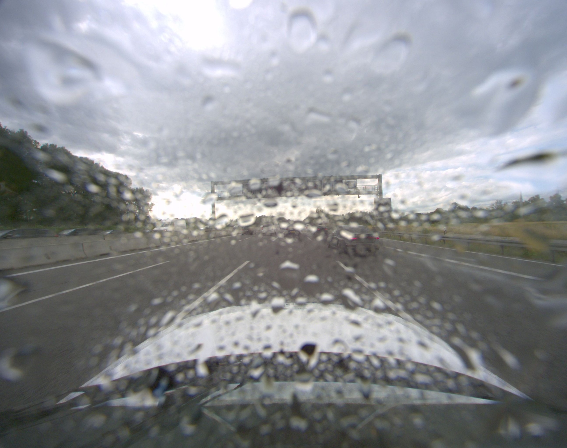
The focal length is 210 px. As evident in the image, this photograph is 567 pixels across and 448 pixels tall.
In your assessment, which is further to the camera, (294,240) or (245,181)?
(245,181)

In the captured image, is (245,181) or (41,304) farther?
(245,181)

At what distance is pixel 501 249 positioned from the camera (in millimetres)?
12072

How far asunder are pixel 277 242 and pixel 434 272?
45.7 feet

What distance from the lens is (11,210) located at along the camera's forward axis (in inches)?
2823

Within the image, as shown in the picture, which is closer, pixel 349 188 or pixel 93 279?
pixel 93 279

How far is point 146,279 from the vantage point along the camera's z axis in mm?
6218

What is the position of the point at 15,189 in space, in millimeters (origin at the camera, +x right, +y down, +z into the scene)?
(-97864, -11898, 76410)

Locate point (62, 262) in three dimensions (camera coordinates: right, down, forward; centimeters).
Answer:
(-1001, 173, 944)

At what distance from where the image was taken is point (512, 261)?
8501 millimetres

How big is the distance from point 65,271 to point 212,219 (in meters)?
26.3

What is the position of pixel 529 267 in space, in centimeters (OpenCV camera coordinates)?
(820, 151, 719)

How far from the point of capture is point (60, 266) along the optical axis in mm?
8584

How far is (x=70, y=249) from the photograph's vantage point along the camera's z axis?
994cm

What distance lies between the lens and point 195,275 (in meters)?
6.70

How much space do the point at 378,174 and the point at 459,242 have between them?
69.2 feet

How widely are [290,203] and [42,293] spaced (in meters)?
29.9

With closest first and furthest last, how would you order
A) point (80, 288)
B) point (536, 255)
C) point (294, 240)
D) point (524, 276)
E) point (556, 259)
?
1. point (80, 288)
2. point (524, 276)
3. point (556, 259)
4. point (536, 255)
5. point (294, 240)

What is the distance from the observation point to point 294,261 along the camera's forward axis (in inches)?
365

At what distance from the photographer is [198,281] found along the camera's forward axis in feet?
19.6

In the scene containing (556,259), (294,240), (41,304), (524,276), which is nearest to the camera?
(41,304)

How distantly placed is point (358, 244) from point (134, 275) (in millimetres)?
8513

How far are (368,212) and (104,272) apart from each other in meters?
32.2
